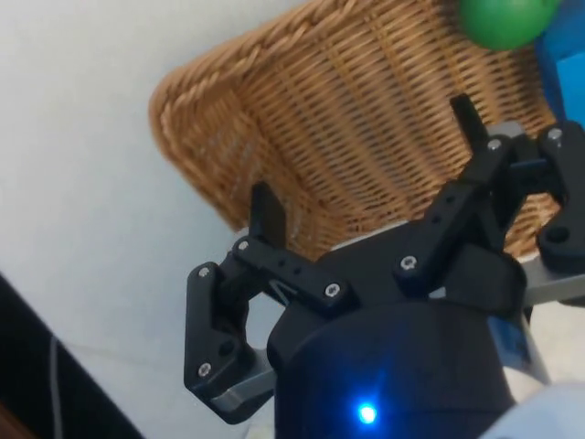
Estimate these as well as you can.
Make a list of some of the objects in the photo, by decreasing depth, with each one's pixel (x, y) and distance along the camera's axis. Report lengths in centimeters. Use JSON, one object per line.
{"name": "brown wicker basket", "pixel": [342, 107], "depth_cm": 31.5}
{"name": "green ball", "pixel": [497, 25], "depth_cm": 24.4}
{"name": "blue box", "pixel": [560, 50], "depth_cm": 24.2}

